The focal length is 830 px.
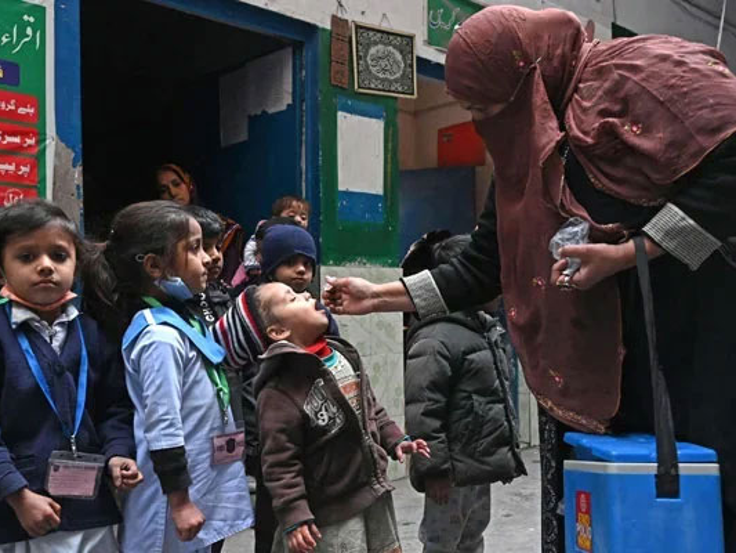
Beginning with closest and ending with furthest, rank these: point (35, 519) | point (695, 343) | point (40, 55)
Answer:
point (695, 343), point (35, 519), point (40, 55)

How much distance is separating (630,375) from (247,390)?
2.02 m

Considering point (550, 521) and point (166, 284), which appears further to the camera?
point (166, 284)

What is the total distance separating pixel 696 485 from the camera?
1.41 meters

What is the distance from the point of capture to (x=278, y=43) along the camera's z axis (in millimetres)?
5270

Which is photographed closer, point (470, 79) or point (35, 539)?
point (470, 79)

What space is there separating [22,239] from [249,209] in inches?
137

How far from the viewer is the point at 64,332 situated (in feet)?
7.38

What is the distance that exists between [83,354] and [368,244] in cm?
327

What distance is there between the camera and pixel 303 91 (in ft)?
17.0

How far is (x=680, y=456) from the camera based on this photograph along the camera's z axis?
143 cm

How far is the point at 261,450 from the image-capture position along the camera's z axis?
2.40 m

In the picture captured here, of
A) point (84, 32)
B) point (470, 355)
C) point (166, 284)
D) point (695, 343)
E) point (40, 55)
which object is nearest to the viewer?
point (695, 343)

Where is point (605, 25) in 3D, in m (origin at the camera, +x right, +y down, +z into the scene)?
(2.02, -2.13, 7.05)

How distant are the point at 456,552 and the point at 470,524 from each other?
12 centimetres

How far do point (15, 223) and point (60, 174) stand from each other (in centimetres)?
186

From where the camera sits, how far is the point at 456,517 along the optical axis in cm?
323

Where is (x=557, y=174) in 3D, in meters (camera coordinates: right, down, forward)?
(0.37, -0.20, 1.60)

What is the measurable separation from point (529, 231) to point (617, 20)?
6255 mm

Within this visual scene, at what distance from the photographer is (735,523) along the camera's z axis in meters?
1.52

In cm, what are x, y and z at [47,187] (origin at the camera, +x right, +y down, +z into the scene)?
(-149, -42, 386)

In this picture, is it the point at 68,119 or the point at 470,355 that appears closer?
the point at 470,355

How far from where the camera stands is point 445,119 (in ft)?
25.5
